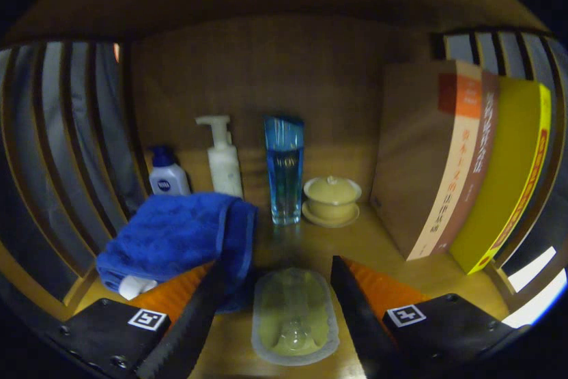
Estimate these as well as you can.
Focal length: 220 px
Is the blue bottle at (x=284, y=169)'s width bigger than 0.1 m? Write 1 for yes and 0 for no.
0
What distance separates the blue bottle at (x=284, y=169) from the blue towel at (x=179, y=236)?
Estimated: 0.171 m.
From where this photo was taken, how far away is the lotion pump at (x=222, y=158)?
Close to 0.335 m.
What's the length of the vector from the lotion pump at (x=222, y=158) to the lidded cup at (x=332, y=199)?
About 0.179 m apart.
